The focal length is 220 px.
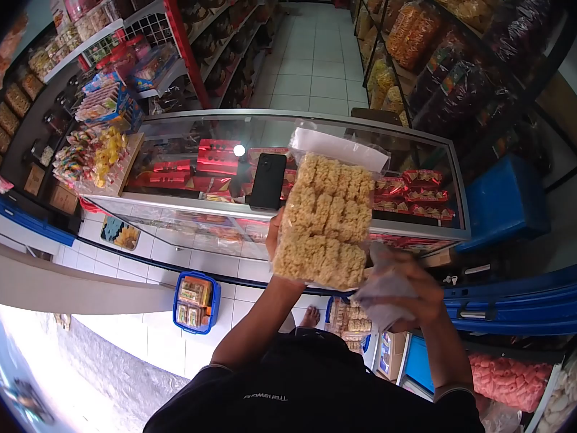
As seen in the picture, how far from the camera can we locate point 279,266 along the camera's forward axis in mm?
306

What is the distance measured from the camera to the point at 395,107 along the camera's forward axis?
1.437 metres

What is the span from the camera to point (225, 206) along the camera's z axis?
1.907ft

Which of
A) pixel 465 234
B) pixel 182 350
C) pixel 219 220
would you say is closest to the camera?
pixel 465 234

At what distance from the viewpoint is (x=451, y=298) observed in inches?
21.95

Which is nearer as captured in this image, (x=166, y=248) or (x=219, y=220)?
(x=219, y=220)

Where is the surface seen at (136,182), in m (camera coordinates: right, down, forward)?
(-0.550, -0.120, 0.657)

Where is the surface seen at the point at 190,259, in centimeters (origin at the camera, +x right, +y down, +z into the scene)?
(-79.3, 34.7, 165.4)

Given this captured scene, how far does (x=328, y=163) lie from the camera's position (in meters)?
0.362

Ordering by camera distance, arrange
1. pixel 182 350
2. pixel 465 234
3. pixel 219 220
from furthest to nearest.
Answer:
pixel 182 350
pixel 219 220
pixel 465 234

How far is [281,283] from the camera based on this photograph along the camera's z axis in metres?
0.374

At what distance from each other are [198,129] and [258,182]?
0.833 meters

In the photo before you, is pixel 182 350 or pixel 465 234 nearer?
pixel 465 234

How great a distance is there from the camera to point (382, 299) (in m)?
0.251

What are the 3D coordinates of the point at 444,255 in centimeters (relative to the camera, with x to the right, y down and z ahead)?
(59.9, 15.1, 68.8)

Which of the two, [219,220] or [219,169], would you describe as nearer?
[219,169]

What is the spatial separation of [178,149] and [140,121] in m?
0.544

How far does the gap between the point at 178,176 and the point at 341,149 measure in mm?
489

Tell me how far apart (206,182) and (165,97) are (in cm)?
66.7

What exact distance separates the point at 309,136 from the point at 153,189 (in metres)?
0.548

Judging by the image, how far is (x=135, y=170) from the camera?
74.9 centimetres

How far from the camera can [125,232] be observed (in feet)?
5.785

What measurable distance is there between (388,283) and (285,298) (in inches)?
7.53
